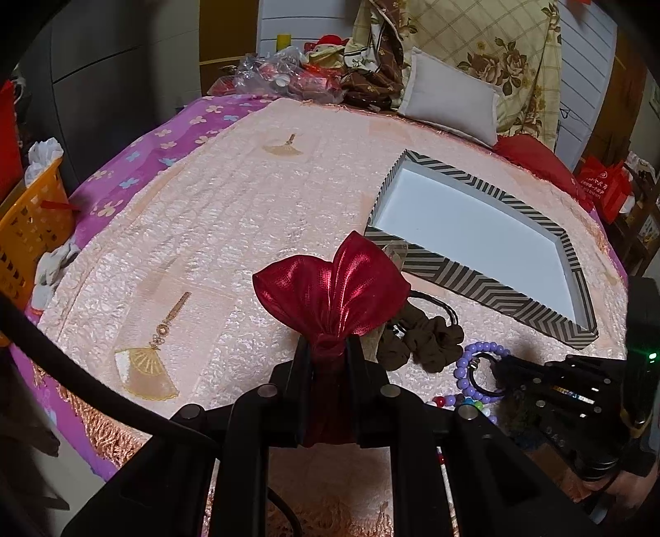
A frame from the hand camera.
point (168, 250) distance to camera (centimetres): 22.9
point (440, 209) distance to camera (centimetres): 31.6
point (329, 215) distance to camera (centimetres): 28.6
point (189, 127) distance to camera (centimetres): 44.1
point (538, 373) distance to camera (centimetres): 14.2
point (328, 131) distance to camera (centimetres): 45.4
